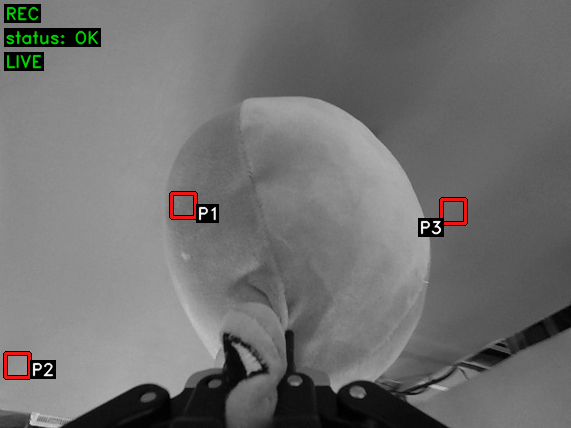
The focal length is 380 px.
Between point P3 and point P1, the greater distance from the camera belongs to point P3.
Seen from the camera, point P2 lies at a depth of 1045 millimetres.
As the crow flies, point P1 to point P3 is 537 millimetres.
